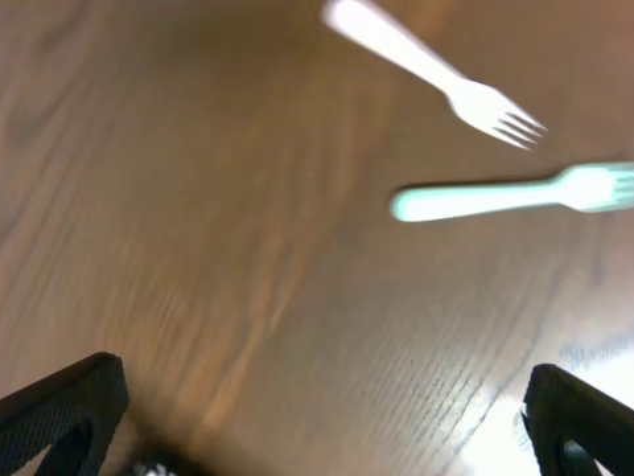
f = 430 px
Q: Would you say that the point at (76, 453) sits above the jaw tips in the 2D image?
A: No.
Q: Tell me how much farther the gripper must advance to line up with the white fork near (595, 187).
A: About 19.3 cm.
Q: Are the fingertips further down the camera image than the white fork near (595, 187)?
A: Yes.
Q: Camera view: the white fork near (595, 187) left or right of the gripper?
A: Right.
